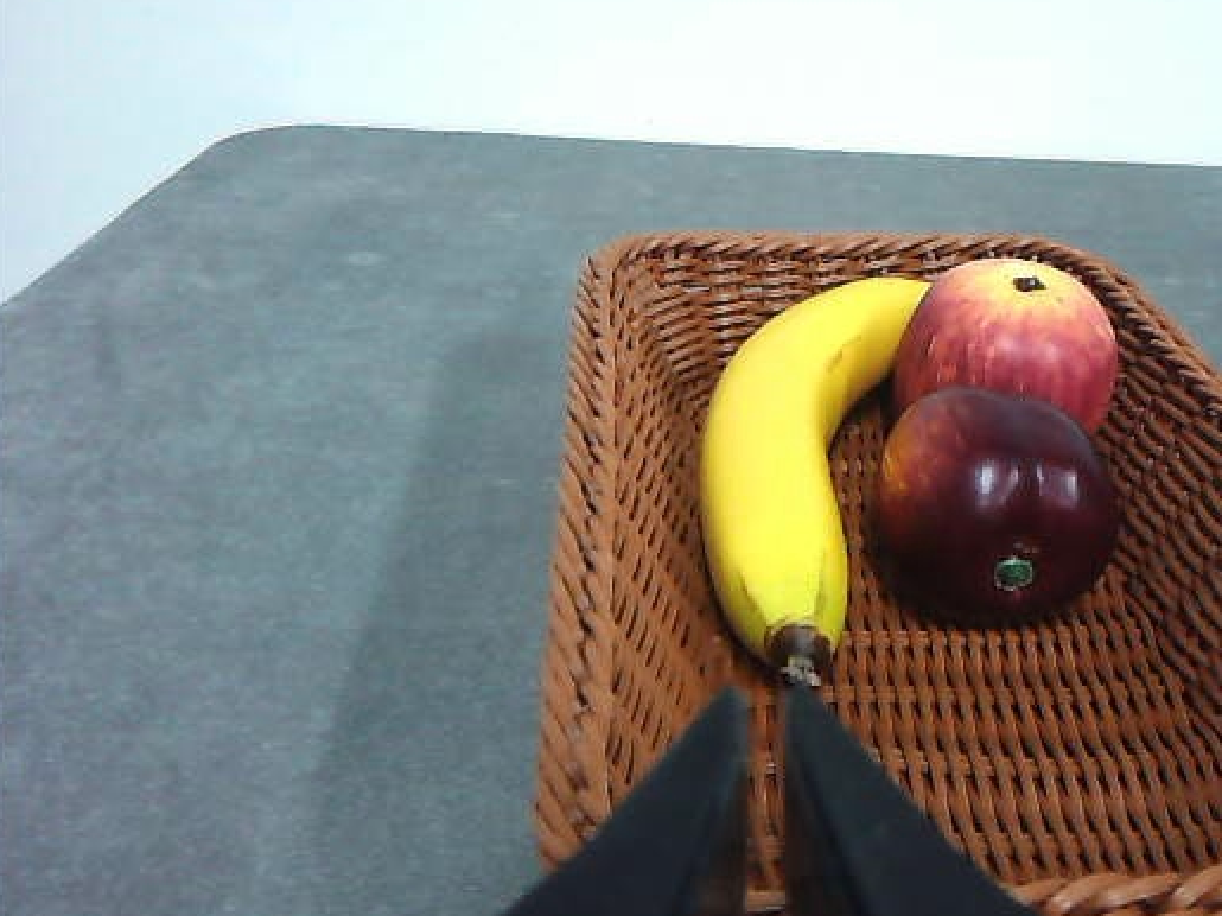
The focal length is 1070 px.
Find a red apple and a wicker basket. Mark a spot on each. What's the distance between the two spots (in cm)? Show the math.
Red apple: at (1007, 342), depth ≈ 32.2 cm
Wicker basket: at (1175, 672), depth ≈ 29.0 cm
Offset in the image plane ≈ 10.0 cm
Depth offset = 32.2 − 29.0 = 3.2 cm
Straight-line distance = √(offset in the image plane² + depth offset²) = √(10.0² + 3.2²) = 10.5 cm
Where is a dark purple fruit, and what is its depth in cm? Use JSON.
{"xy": [993, 499], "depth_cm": 27.4}
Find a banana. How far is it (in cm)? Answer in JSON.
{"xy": [777, 461], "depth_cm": 29.5}
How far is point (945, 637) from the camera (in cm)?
29.8
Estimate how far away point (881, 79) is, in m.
0.690
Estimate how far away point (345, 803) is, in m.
0.249
